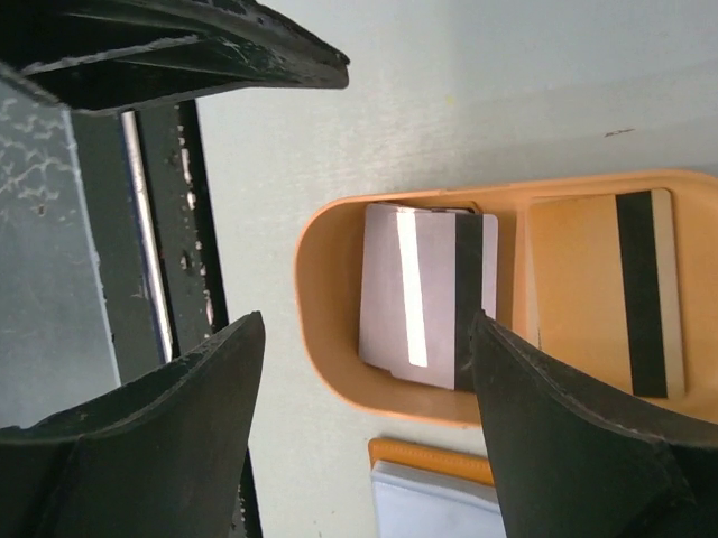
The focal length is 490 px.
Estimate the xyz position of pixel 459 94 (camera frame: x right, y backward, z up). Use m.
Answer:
(0.046, -0.219, 0.079)

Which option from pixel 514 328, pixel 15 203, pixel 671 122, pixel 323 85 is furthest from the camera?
pixel 15 203

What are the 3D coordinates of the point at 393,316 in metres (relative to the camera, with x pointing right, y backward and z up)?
(0.018, -0.250, -0.025)

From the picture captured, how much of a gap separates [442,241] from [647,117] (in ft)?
0.32

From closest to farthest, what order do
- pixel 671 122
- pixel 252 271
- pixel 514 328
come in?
1. pixel 671 122
2. pixel 514 328
3. pixel 252 271

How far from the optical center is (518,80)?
8.06 inches

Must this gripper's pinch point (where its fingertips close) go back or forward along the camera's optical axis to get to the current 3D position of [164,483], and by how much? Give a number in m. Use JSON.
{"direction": "back", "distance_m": 0.072}

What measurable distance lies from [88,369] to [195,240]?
196mm

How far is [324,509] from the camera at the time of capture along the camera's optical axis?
0.32 meters

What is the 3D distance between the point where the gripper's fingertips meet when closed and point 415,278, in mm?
92

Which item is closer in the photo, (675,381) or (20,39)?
(20,39)

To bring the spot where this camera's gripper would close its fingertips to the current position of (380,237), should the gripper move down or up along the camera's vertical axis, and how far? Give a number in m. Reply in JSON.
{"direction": "up", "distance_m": 0.033}

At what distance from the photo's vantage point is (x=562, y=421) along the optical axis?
0.256 ft

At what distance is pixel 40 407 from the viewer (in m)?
0.49

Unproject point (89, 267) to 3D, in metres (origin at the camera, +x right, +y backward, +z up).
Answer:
(-0.219, -0.396, 0.001)

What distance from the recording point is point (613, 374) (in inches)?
7.89

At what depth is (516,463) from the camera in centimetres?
10.2

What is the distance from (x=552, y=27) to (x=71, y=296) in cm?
41.4

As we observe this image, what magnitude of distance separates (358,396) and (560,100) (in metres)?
0.16

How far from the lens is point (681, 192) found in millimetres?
177

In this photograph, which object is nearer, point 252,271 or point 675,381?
point 675,381

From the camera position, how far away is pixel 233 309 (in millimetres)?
326

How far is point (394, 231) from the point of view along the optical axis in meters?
0.24

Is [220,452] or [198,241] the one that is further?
[198,241]

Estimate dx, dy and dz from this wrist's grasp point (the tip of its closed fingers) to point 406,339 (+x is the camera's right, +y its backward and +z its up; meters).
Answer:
(0.022, -0.097, -0.019)

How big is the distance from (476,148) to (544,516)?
16.9 centimetres
